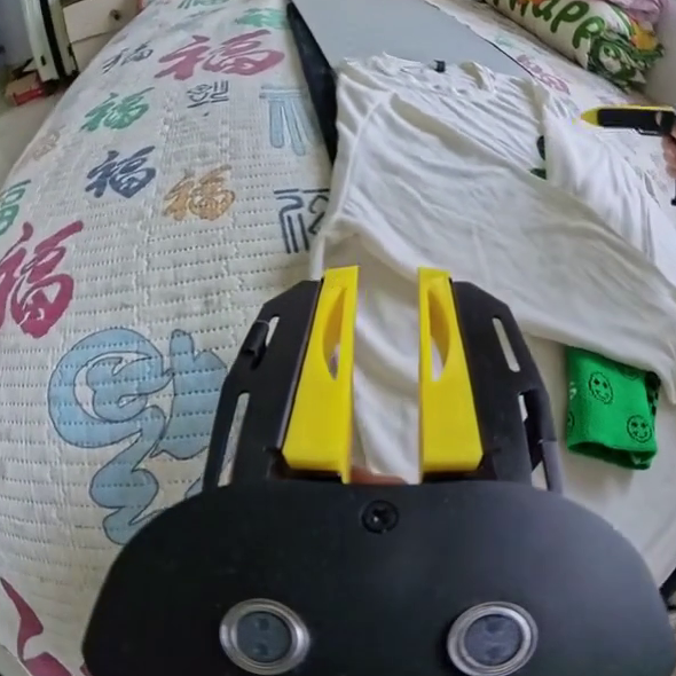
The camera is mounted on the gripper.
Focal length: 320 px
Q: Does the gap between the lens and the surface at (439, 447) exceed 1.3 inches? True or false?
A: true
Q: Does the gap between the lens and the surface at (205, 353) exceed 5 inches? True or false?
A: true
Q: Does the gap between the lens and the surface at (471, 225) exceed 20 inches? True or false?
A: false
Q: Does the gap between the lens and the surface at (240, 122) exceed 30 inches? True or false?
A: false
Q: Does the gap between the lens and the surface at (663, 229) exceed 10 inches? True or false?
A: true
Q: Does the gap between the lens and the surface at (469, 46) exceed 13 inches? True or false?
A: true
Q: Judging from the image, how far is the surface at (193, 29) from the surface at (205, 353)?
A: roughly 36.0 inches
